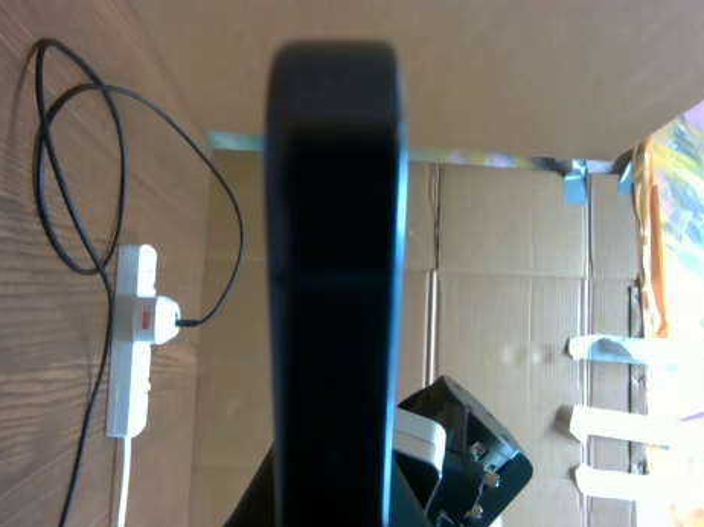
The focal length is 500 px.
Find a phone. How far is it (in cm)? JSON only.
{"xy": [336, 274], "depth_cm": 5.1}
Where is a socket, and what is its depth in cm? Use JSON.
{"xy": [134, 343], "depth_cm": 52.1}
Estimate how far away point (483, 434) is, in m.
0.26
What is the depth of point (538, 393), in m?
0.94
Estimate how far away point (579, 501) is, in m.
0.93
